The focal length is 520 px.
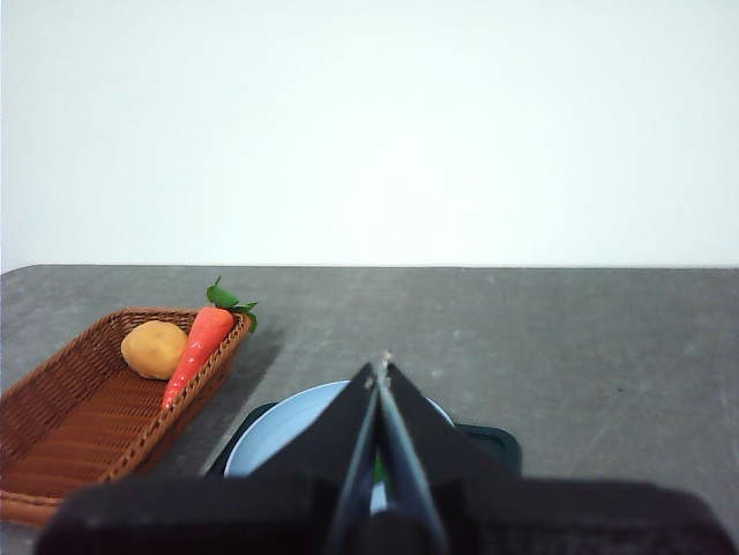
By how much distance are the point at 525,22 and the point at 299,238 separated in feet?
1.467

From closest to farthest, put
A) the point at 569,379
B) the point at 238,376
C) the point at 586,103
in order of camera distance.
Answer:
the point at 569,379 → the point at 238,376 → the point at 586,103

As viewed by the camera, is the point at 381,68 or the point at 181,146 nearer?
the point at 381,68

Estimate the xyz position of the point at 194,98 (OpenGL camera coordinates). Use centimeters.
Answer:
(-27.4, 26.3, -77.8)

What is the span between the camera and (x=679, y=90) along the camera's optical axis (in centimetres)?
64.7

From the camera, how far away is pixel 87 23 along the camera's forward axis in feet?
2.490

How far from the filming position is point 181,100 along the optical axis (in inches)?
30.80

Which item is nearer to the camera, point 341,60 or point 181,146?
point 341,60

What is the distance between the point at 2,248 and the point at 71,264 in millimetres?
135

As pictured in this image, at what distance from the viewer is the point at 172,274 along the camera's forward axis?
88.0 cm

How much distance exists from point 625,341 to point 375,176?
0.405 metres

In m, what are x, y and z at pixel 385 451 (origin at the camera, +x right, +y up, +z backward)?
(0.001, -0.038, -0.114)

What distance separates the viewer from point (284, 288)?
2.613 feet

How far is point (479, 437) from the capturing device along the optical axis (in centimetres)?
47.9

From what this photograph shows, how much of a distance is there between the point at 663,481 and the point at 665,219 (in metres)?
0.420

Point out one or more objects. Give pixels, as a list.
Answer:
- plate (284, 434)

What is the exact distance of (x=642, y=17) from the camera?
0.620 metres

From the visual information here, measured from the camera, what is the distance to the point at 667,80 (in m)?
0.644
